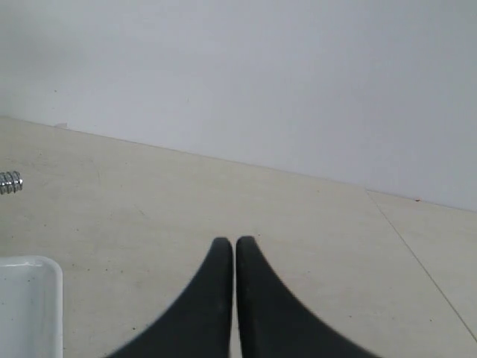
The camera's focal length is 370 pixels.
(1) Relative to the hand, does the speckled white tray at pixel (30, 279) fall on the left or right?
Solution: left
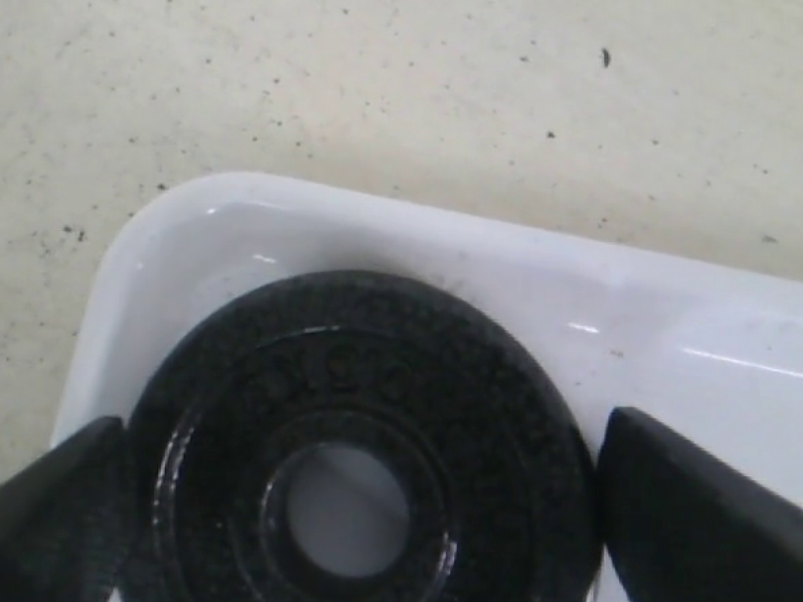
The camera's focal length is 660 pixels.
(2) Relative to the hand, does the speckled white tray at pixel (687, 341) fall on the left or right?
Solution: right
